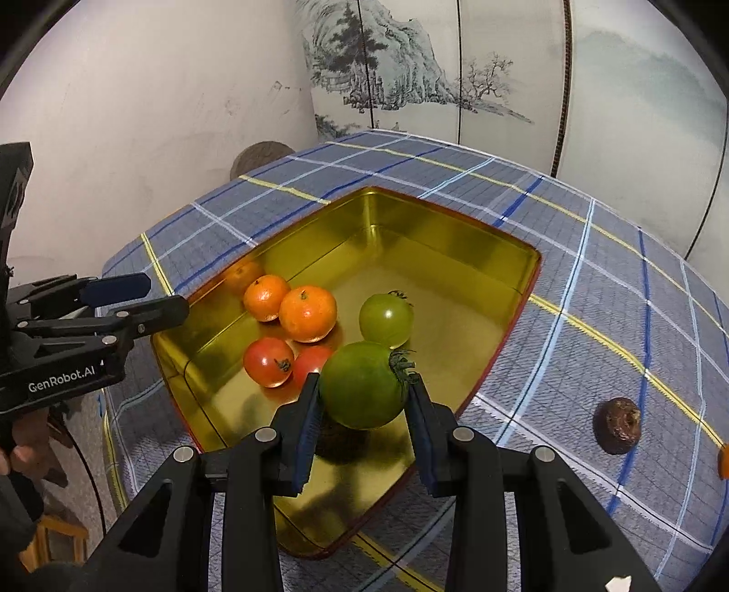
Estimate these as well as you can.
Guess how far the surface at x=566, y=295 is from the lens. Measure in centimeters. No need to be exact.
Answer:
20cm from the camera.
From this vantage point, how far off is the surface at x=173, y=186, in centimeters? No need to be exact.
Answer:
Looks like 117cm.
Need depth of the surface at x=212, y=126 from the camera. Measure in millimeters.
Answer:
Its depth is about 1140mm.
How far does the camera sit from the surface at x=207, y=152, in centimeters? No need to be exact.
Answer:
Estimated at 120cm.
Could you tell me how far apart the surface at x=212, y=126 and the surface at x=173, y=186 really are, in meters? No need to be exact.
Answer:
~0.39m
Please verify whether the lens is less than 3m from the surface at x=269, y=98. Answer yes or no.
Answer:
Yes.
